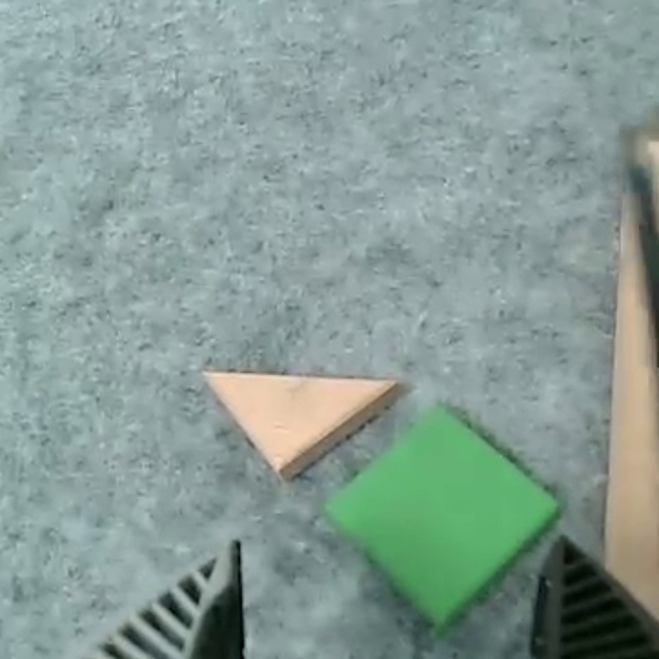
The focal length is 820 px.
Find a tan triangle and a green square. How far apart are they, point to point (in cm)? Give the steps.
Tan triangle: at (297, 406), depth ≈ 18.7 cm
Green square: at (441, 512), depth ≈ 16.5 cm
Difference across the image ≈ 3.7 cm
Depth difference = 18.7 - 16.5 = 2.2 cm
Straight-line distance = √(difference across the image² + depth difference²) = √(3.7² + 2.2²) = 4.3 cm
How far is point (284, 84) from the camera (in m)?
0.241
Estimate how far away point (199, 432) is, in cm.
19.7
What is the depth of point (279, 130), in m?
0.232
